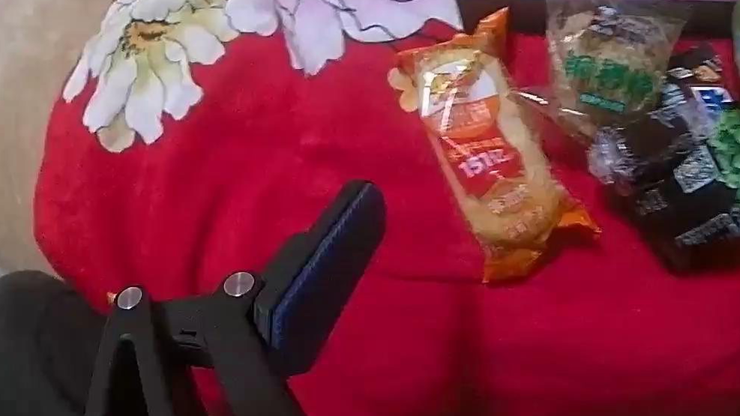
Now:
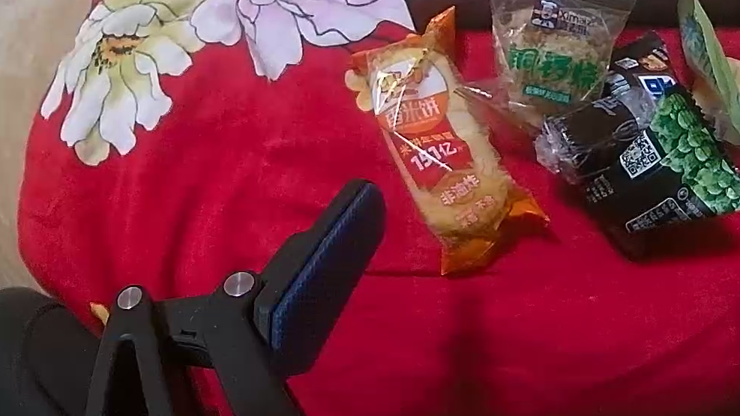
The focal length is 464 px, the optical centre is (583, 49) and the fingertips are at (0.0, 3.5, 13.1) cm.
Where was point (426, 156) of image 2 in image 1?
[476, 163]
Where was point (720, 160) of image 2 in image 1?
out of view
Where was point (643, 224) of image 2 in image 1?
[695, 239]
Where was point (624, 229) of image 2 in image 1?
[674, 244]
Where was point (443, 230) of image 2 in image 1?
[489, 239]
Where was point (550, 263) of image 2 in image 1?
[595, 274]
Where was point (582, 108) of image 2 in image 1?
[638, 119]
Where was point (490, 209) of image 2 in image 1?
[540, 219]
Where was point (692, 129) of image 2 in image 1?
out of view
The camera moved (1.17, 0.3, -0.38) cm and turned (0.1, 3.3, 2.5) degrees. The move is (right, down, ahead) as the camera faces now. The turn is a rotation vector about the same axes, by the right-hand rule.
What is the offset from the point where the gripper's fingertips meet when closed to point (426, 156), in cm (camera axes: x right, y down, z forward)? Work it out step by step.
In image 1: (476, 163)
Lens distortion: too large to triangulate
Depth: about 15.3 cm
Right of the camera: about -5.5 cm
Down from the camera: about 3.7 cm
From the fingertips = (right, down, depth) - fingertips = (-5.5, 3.7, 15.3) - (0.0, 3.5, 13.1) = (-5.5, 0.2, 2.2) cm
Would closing now pinch that exact spot? no
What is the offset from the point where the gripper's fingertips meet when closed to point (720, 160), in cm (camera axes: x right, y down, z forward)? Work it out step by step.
In image 1: out of view, so can't triangulate
Depth: about 15.2 cm
Right of the camera: about 4.7 cm
Down from the camera: about 3.8 cm
From the fingertips = (right, down, depth) - fingertips = (4.7, 3.8, 15.2) - (0.0, 3.5, 13.1) = (4.7, 0.3, 2.1) cm
Would closing now pinch that exact spot? no
